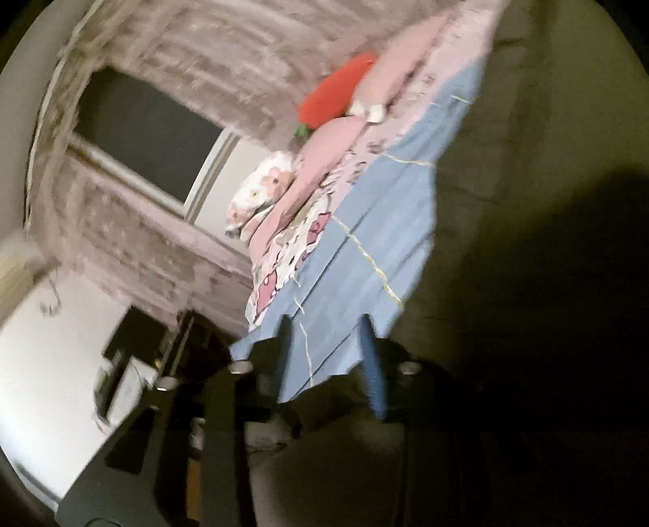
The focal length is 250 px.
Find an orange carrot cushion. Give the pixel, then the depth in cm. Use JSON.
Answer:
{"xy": [336, 93], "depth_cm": 88.6}

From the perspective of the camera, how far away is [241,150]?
43.35 inches

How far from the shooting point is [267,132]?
1.03 metres

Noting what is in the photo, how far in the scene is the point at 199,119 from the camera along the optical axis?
1.04 metres

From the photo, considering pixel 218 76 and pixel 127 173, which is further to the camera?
pixel 127 173

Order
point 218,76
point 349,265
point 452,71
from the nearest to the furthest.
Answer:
point 349,265 < point 452,71 < point 218,76

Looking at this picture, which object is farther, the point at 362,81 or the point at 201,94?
the point at 201,94

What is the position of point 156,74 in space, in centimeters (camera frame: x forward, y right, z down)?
(76.2, -83.3, -90.7)

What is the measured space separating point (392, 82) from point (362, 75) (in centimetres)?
30.9

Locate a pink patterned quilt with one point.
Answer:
(296, 243)

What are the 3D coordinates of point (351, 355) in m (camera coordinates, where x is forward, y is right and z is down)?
(0.264, 0.030, 0.109)

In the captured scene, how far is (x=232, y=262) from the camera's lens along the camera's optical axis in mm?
1302

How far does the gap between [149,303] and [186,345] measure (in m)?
0.45

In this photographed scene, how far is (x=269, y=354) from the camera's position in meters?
0.09

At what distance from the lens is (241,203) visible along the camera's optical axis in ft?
2.83

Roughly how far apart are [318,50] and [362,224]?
3.443 feet

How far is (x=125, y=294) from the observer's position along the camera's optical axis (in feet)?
4.28

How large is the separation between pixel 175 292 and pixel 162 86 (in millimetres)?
1138

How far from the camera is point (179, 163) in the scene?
114.5 cm

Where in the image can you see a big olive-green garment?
(507, 202)
